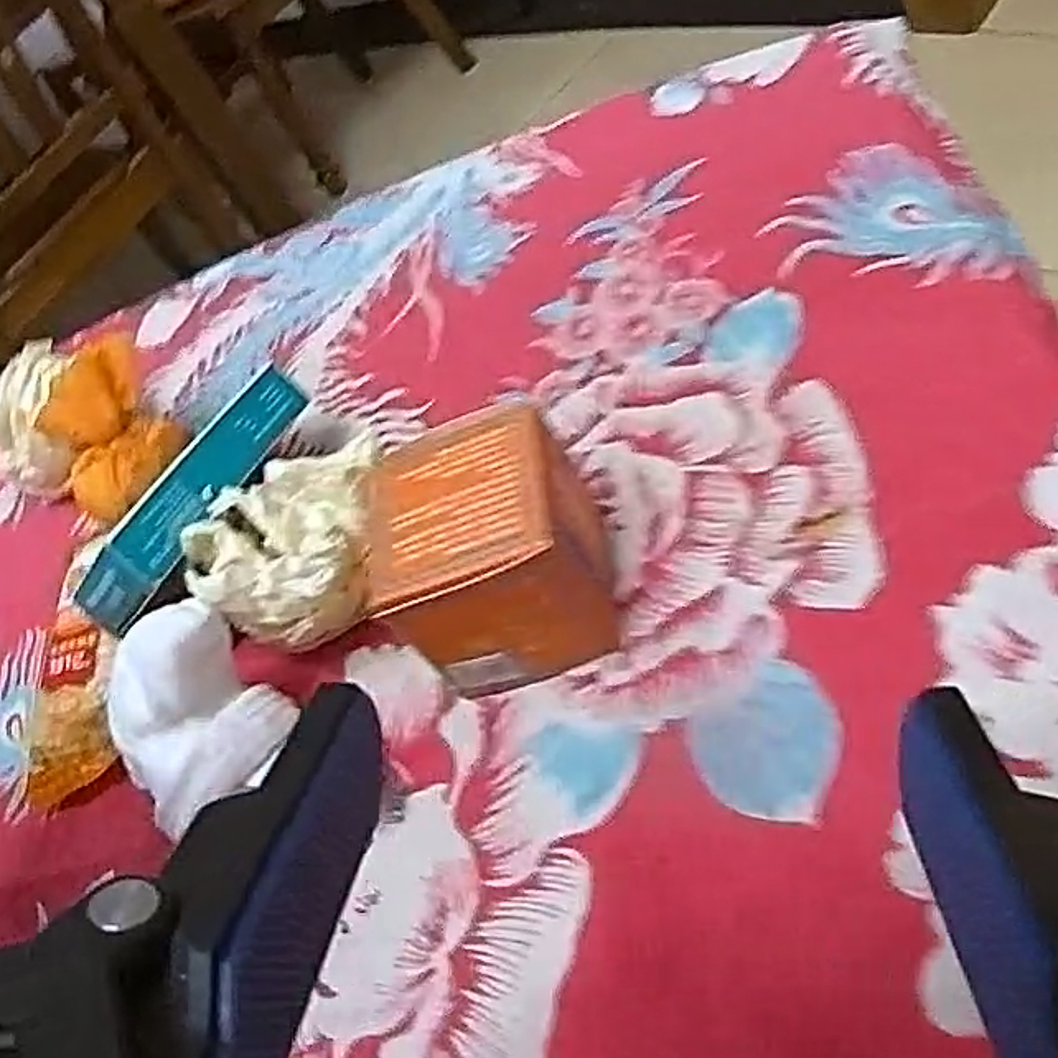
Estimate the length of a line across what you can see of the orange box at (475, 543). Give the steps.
Physical span: about 6.5 cm
Edge pixels: (431, 432), (531, 682)
Span in the image = sqrt((531 - 431)^2 + (682 - 432)^2) = 269 px
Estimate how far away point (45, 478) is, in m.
0.364
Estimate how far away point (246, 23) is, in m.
1.504
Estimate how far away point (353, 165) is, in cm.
181.9
